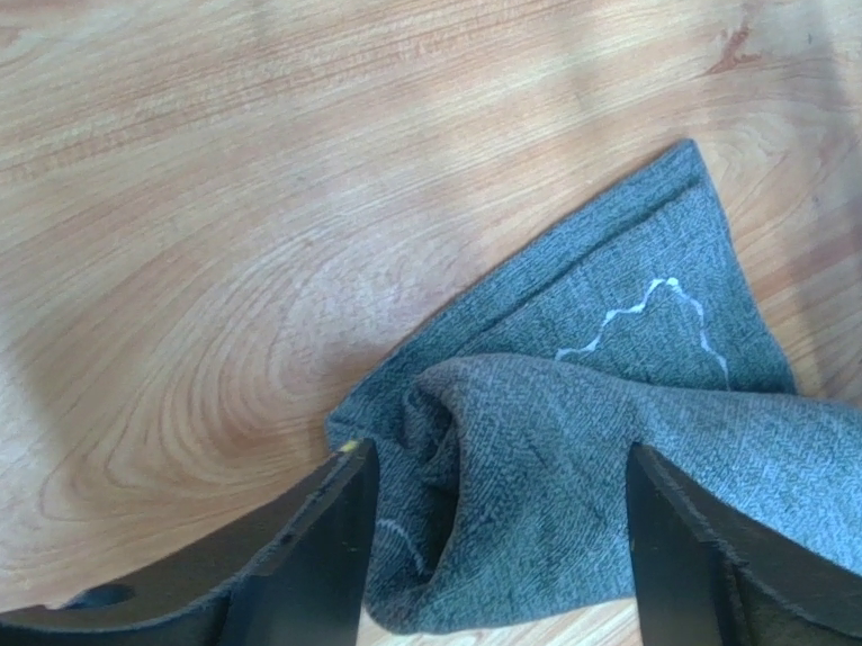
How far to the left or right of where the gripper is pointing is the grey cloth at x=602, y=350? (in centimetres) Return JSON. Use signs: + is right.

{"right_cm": 2.9}

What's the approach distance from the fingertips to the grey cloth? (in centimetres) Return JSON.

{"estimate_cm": 6.1}

